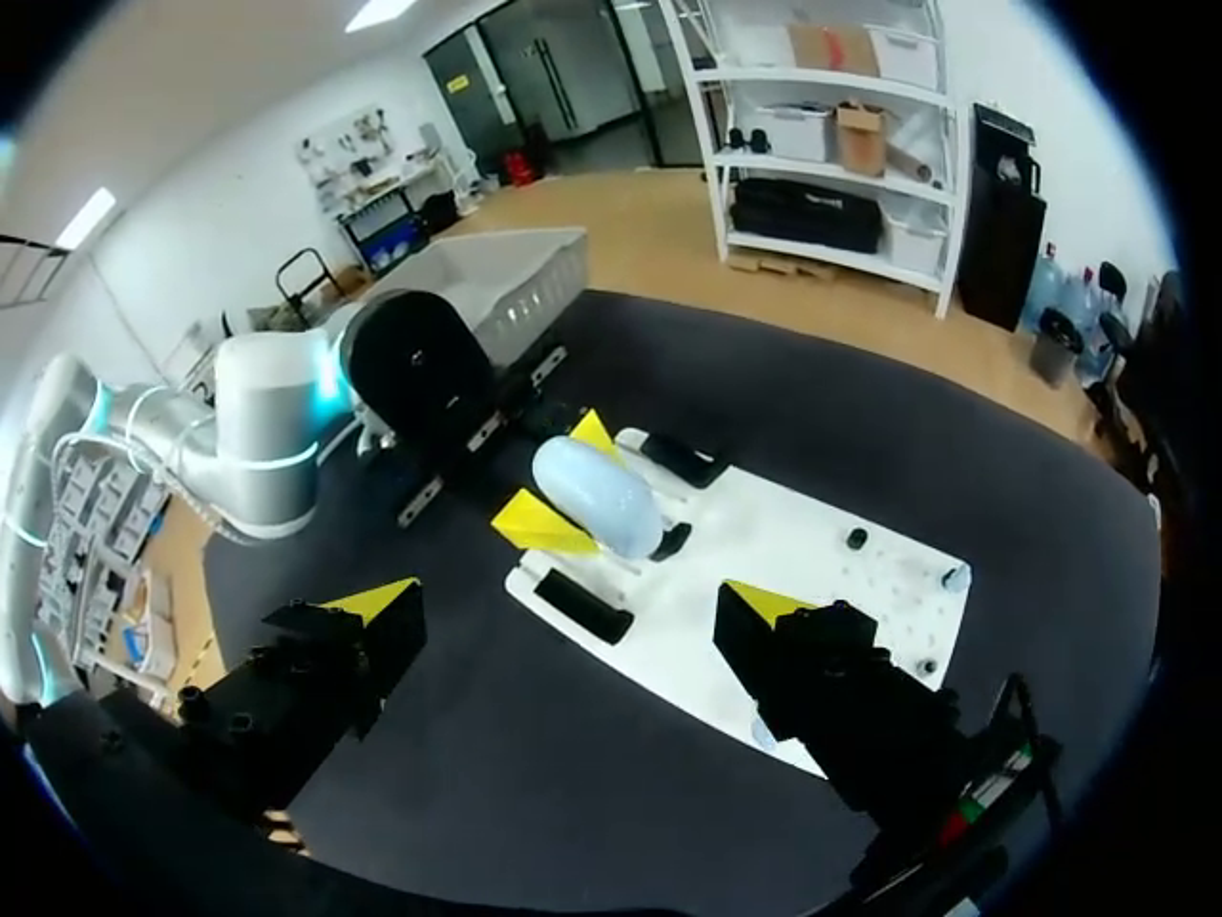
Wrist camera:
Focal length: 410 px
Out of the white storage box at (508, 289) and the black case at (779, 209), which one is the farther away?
black case
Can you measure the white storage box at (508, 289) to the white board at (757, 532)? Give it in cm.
32.5
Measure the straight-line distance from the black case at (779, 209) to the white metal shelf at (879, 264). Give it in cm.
52.7
